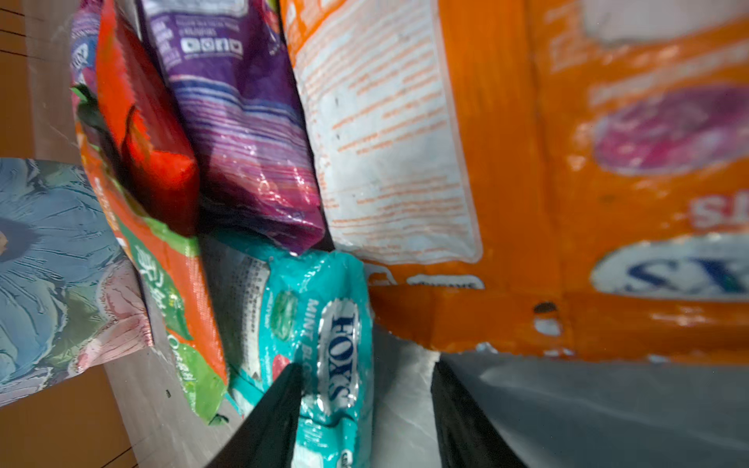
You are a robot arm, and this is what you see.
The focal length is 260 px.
To point straight at the teal snack packet, the robot's hand shifts in its camera picture up.
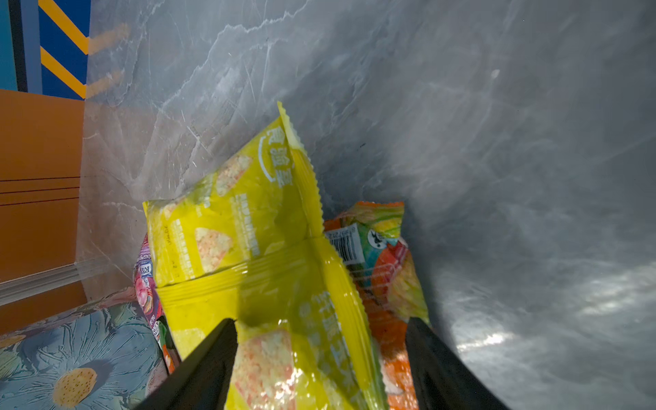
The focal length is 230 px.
To point straight at the yellow snack packet at (247,262), the robot's hand shifts in its camera picture up.
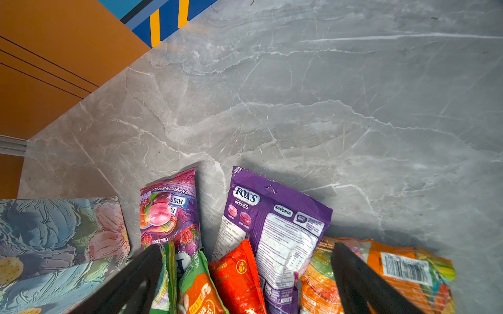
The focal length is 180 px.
To point straight at the orange packet at (234,273), the robot's hand shifts in its camera picture down.
